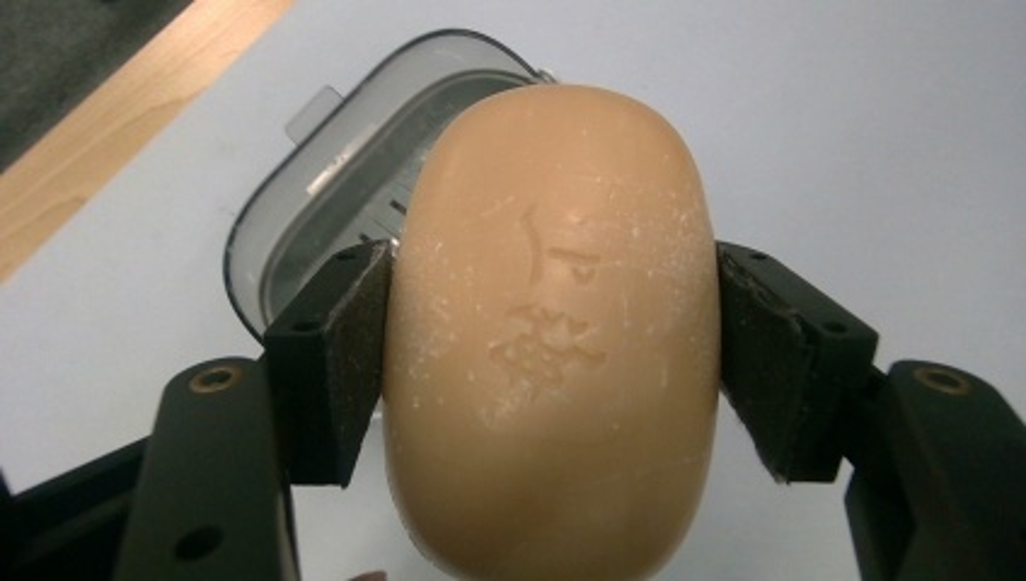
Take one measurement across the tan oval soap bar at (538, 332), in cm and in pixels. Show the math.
Actual span ≈ 5.4 cm
Opposite edges: (388, 332), (717, 332)
Span in pixels = 717 - 388 = 329 px
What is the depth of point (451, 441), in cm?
7.3
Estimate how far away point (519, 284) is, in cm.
7.5
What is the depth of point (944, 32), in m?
0.228
